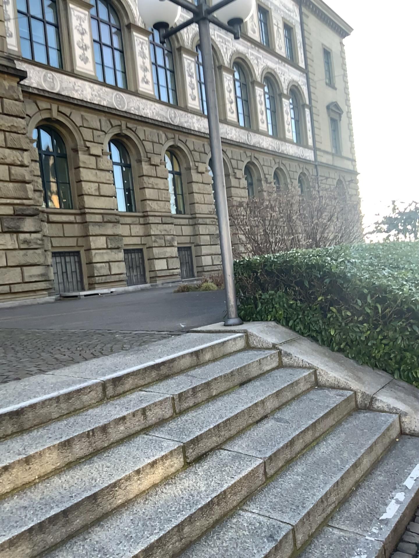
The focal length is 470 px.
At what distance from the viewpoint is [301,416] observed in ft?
10.6

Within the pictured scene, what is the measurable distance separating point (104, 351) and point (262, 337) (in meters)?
1.45

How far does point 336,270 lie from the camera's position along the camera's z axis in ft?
14.7

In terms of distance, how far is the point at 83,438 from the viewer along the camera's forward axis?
8.27 ft

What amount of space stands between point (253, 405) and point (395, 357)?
161cm

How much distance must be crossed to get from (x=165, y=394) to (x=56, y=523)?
118cm

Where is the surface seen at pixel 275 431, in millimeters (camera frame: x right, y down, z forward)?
(427, 1021, 3002)

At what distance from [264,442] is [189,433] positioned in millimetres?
472

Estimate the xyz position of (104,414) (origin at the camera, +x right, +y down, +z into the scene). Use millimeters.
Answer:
(-603, 821, 2713)

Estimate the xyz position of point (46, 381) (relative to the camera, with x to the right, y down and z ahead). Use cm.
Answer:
(-106, 71, 304)

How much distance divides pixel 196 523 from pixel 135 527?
0.30 meters

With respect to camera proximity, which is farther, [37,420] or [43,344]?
[43,344]

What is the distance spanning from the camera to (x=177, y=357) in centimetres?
365

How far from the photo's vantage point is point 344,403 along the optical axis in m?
3.57

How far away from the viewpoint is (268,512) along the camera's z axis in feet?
7.66

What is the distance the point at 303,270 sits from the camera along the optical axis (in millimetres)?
4715

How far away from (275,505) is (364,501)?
1.94 ft

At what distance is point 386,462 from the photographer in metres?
3.06

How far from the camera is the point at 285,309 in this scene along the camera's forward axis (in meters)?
4.79
